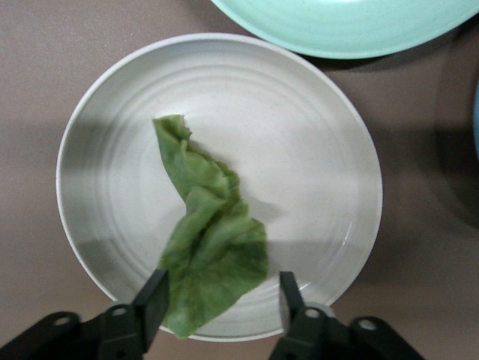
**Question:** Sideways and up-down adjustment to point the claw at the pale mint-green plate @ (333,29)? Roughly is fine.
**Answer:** Right 6cm, up 14cm.

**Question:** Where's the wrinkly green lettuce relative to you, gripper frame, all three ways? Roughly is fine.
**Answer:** Left 1cm, up 1cm, forward 2cm.

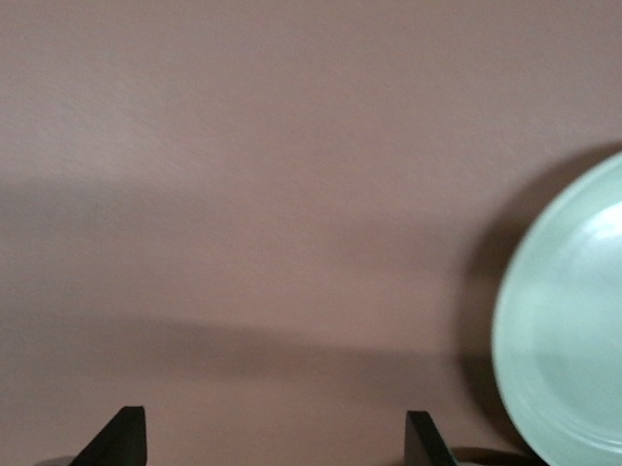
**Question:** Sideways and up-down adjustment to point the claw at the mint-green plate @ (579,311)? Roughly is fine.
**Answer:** Right 16cm, up 3cm.

